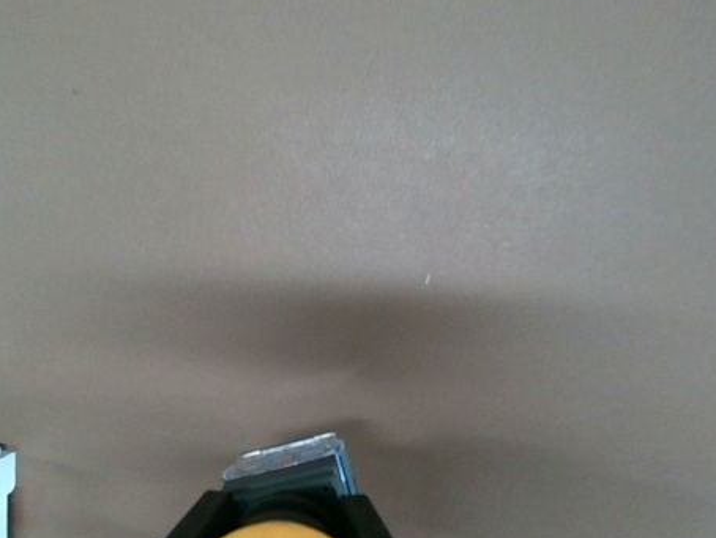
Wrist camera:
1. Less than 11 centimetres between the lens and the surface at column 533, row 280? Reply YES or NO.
NO.
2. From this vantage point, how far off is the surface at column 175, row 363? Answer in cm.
23.6 centimetres.
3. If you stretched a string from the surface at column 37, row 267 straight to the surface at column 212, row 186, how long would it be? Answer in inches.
3.1 inches.
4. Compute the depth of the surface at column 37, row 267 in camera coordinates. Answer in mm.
238 millimetres.
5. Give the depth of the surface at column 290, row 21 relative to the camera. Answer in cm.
22.9 centimetres.
